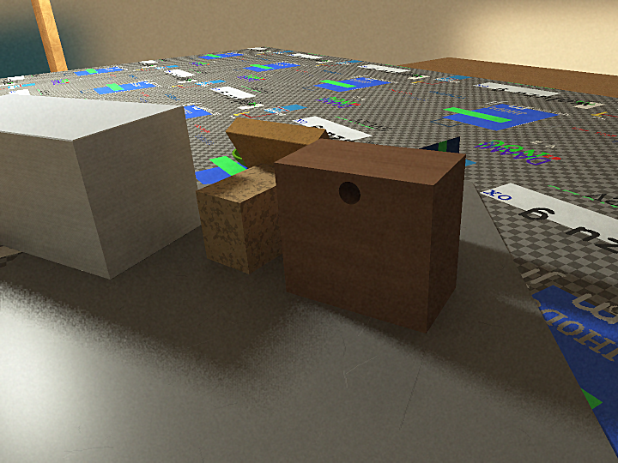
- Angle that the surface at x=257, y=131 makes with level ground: 29°
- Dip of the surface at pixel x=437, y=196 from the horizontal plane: 90°
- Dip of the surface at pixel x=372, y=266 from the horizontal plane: 90°
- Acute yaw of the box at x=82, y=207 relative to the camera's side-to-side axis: 30°
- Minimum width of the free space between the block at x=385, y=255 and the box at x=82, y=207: 13.2 cm
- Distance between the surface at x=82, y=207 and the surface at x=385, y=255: 22.0 cm
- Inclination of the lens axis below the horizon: 26°
